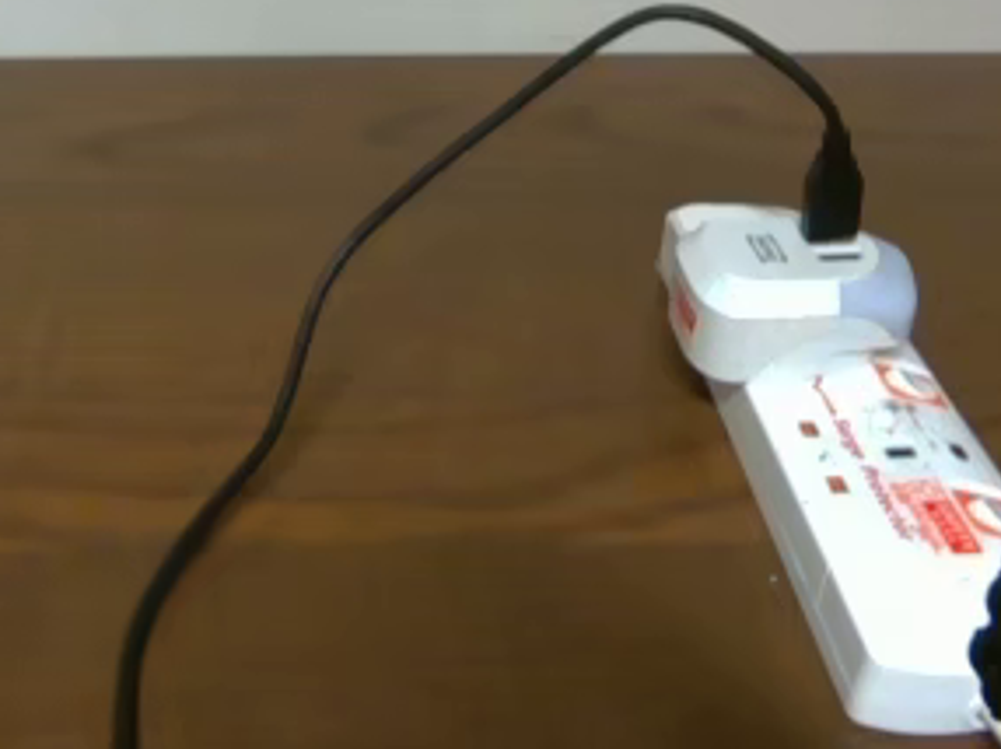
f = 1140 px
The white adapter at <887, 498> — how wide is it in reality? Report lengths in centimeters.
Approx. 6.4 cm.
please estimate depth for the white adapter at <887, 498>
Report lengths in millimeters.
Approx. 301 mm.
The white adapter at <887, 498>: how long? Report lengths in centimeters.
Approx. 15.9 cm.
